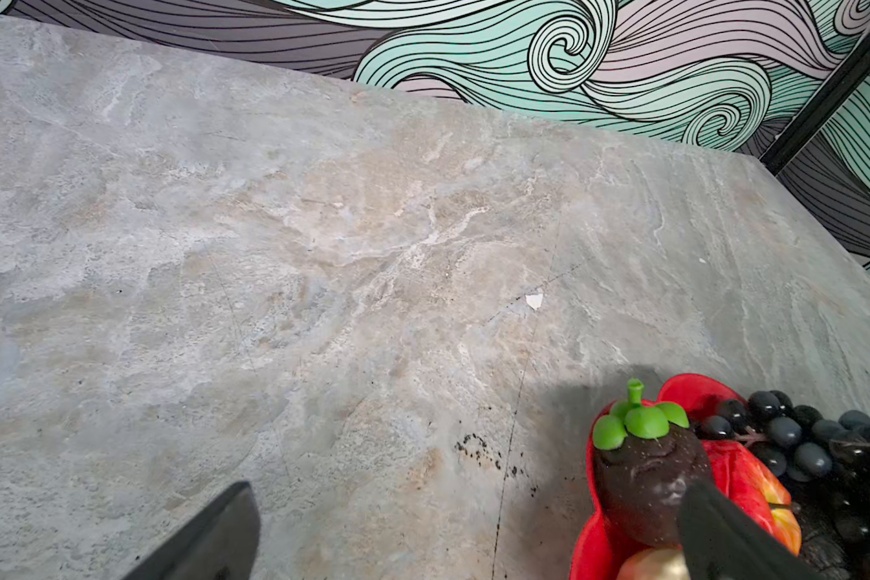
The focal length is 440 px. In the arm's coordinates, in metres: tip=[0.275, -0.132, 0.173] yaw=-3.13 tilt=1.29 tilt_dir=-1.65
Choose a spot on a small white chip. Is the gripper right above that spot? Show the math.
Small white chip: at (534, 300)
Going straight down, the gripper lands: below the image
Error right in the image ≈ 0.116 m
Error up in the image ≈ 0.214 m
Image right, in the arm's axes = (cos(yaw), sin(yaw)) = (cos(-3.13), sin(-3.13)) = (-1.000, -0.012)
Image up, in the arm's axes = (-sin(yaw), cos(yaw)) = (0.012, -1.000)
Move = error right × image right + error up × image up = 0.116 × (-1.000, -0.012) + 0.214 × (0.012, -1.000) = (-0.113, -0.215) m
Target = tip + move = (0.275, -0.132) + (-0.113, -0.215) = (0.162, -0.347) m
Length of the move = √((-0.113)² + (-0.215)²) = 0.243 m
Lined up (within 0.02 m)? 0.243 ≥ 0.02, so no
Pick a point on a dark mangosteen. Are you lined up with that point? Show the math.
Dark mangosteen: at (643, 480)
Going straight down, the gripper lands: below the image
Error right in the image ≈ 0.123 m
Error up in the image ≈ 0.050 m
Image right, in the arm's axes = (cos(yaw), sin(yaw)) = (cos(-3.13), sin(-3.13)) = (-1.000, -0.012)
Image up, in the arm's axes = (-sin(yaw), cos(yaw)) = (0.012, -1.000)
Move = error right × image right + error up × image up = 0.123 × (-1.000, -0.012) + 0.050 × (0.012, -1.000) = (-0.122, -0.051) m
Target = tip + move = (0.275, -0.132) + (-0.122, -0.051) = (0.153, -0.183) m
Length of the move = √((-0.122)² + (-0.051)²) = 0.132 m
Lined up (within 0.02 m)? 0.132 ≥ 0.02, so no
